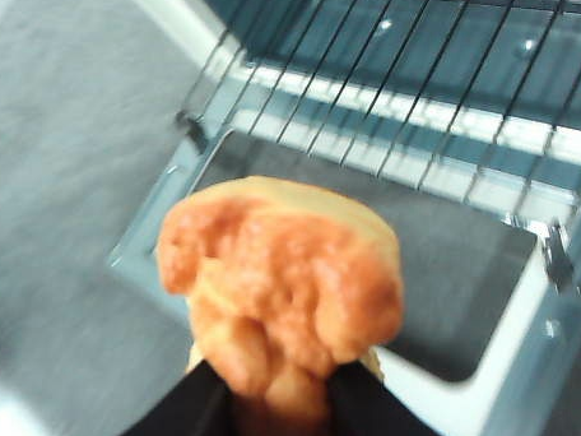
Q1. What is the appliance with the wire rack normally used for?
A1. Baking or toasting food

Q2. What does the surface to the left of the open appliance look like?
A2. A plain grey surface

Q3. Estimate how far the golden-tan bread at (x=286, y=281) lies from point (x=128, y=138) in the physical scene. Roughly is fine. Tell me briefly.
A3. About 46 cm, straight-line.

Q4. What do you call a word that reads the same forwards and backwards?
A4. A palindrome

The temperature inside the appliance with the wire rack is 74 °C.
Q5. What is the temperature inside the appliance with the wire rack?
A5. 74 °C

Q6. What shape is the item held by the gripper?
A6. It is lumpy and irregular, with a rounded, wider top.

